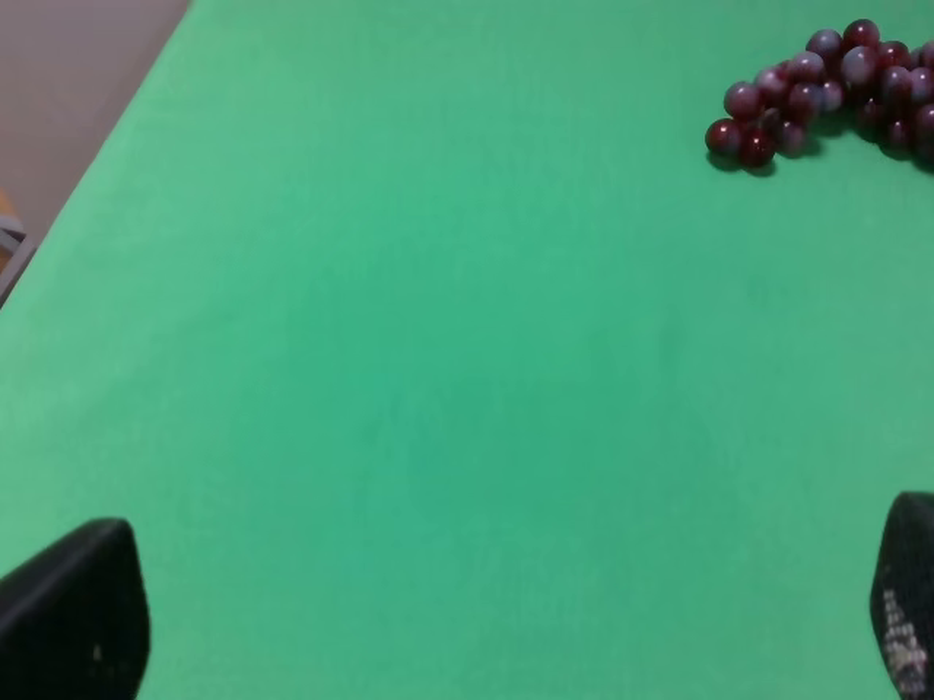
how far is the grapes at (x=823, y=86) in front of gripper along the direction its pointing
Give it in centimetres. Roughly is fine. 37
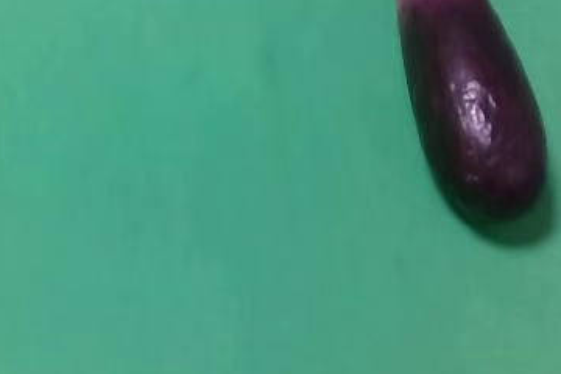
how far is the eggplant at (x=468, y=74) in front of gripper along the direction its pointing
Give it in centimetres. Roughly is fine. 23
